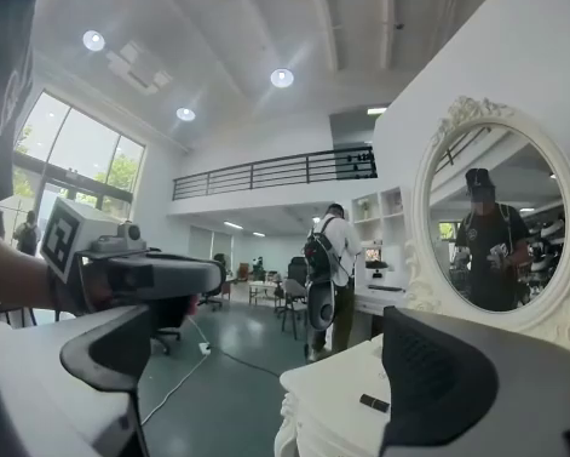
Check whether the distance from the camera to the surface at (252, 125) exceeds 7.1 metres.
No.
The surface at (214, 326) or the surface at (327, 100), farther from camera?
The surface at (327, 100) is the more distant one.
Guess how far the surface at (127, 192) is from the lens. (in meters)
The camera is 3.76 metres from the surface at (127, 192).
As seen in the photo, which lies farther from the camera: the surface at (199, 215) or the surface at (255, 81)?
The more distant is the surface at (199, 215).
So how far away from us is the surface at (156, 119) in this picture? (in meters)
Its depth is about 3.90 metres.
How much is the distance from the surface at (255, 81) to the surface at (327, 100)? (in meters)
Straight line: 1.92 metres.
